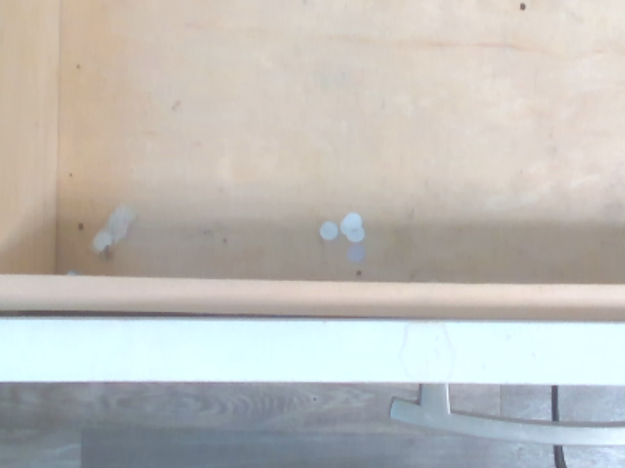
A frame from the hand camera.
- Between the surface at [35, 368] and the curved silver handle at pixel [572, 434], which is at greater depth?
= curved silver handle at pixel [572, 434]
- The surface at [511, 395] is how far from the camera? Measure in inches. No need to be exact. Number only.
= 44
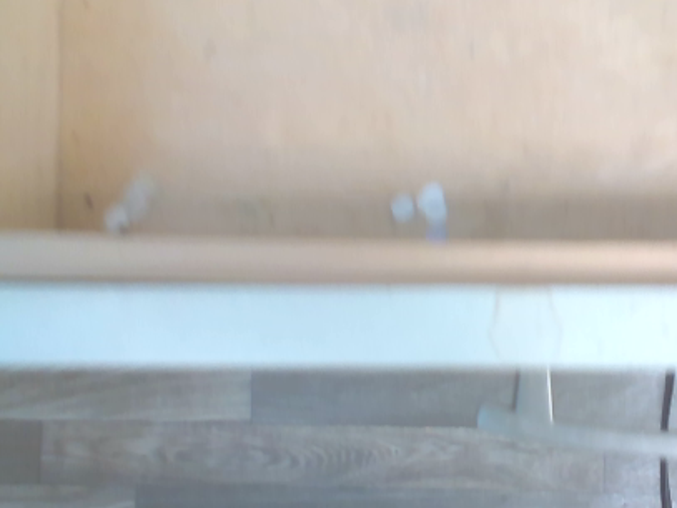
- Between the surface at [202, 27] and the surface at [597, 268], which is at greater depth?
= surface at [202, 27]
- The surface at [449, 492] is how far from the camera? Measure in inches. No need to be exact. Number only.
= 41
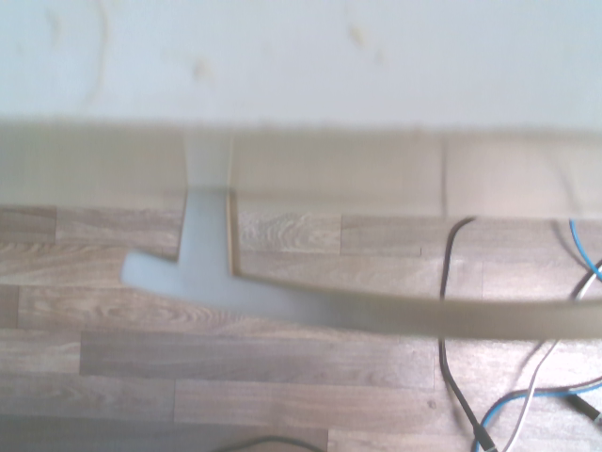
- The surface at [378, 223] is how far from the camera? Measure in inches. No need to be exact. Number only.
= 35
